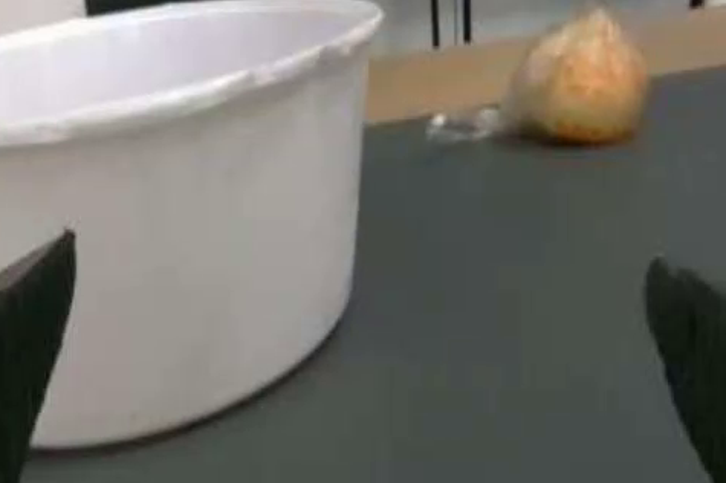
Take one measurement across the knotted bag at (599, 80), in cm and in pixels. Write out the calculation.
True size: about 7.7 cm
Endpoints: (521, 61), (647, 93)
Size in the image = sqrt((647 - 521)^2 + (93 - 61)^2) = 130 px
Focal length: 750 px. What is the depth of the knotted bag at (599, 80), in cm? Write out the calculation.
Distance from the camera = focal length * true size / size in the image = 750 * 7.7 / 130 = 44.4 cm
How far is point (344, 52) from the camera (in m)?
0.250
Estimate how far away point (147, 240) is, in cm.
22.4
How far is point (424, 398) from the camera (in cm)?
25.9
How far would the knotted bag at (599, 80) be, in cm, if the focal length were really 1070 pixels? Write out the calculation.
Distance from the camera = focal length * true size / size in the image = 1070 * 7.7 / 130 = 63.4 cm
